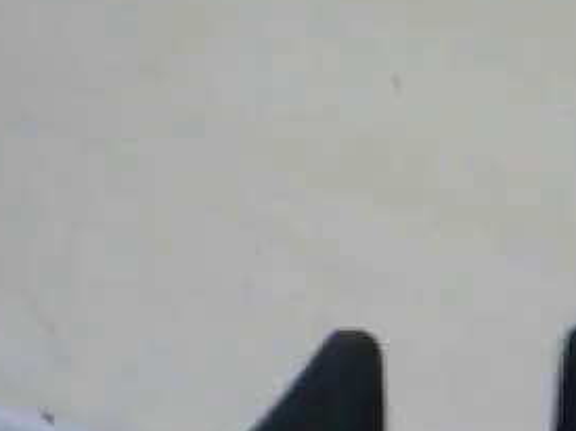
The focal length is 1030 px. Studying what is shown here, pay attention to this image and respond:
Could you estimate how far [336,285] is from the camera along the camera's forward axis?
0.360 metres

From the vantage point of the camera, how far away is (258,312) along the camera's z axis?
0.358 meters

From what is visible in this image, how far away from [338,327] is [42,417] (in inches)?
3.85

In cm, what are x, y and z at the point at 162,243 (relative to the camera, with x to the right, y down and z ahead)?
(-4.3, 1.0, 36.9)

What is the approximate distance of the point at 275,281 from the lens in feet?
1.186

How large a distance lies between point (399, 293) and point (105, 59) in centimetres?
14.1

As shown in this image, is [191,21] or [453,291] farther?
[191,21]

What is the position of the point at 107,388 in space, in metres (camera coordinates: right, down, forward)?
(-0.057, 0.056, 0.353)

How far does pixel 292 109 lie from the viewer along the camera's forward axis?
1.258 feet

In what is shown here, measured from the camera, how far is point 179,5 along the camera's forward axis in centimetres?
40.1

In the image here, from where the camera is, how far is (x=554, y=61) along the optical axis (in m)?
0.383

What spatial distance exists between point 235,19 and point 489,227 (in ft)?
0.412

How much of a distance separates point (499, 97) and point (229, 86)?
101 mm

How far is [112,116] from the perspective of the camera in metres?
0.387

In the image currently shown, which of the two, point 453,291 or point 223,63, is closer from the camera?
point 453,291

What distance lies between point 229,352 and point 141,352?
1.13 inches

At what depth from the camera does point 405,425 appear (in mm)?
342

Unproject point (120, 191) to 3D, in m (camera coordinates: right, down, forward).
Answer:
(-0.058, -0.009, 0.377)

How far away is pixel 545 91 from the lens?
379mm

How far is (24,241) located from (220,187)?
6.8 cm
